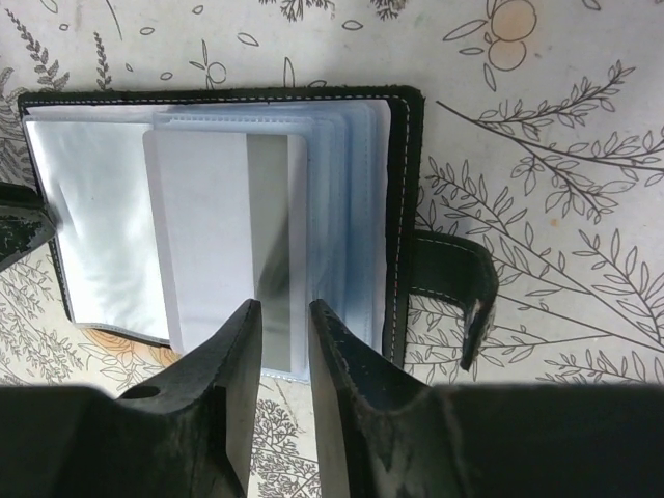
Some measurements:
**How far sideways must you move the gripper to be aligned with the card holder at (433, 265) in m? Use signs: + is right.**
+0.046

